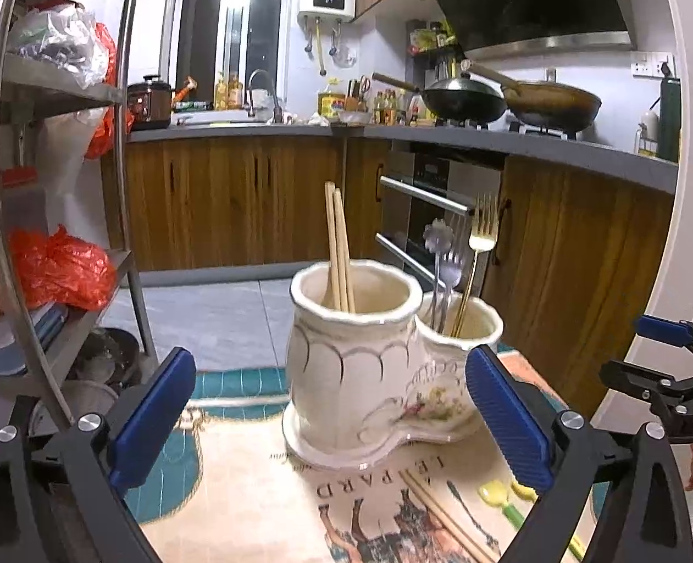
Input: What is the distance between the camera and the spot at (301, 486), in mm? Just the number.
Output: 230
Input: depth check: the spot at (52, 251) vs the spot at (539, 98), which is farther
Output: spot at (539, 98)
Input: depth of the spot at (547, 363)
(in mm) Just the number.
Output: 577
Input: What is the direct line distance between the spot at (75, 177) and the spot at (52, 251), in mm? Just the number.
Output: 522
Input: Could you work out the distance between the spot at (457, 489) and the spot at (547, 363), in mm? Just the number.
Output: 465
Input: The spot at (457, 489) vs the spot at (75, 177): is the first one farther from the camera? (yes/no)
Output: No
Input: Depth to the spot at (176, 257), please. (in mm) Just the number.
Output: 1532
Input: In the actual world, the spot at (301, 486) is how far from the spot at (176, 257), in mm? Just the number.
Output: 1557
